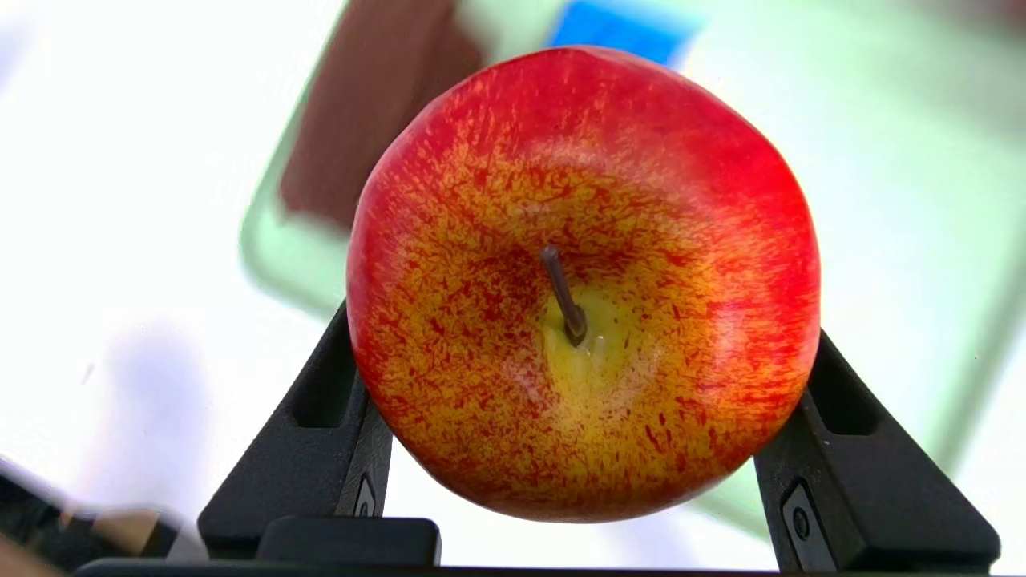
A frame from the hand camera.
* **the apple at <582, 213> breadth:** 6.8 centimetres
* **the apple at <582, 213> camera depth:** 6.9 centimetres
